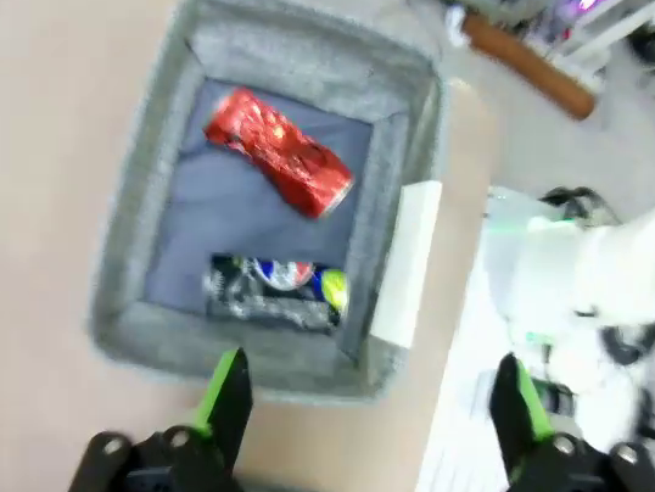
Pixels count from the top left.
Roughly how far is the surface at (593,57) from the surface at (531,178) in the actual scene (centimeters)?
Roughly 62.2 centimeters.
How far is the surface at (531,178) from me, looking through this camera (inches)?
The depth is 57.4 inches.
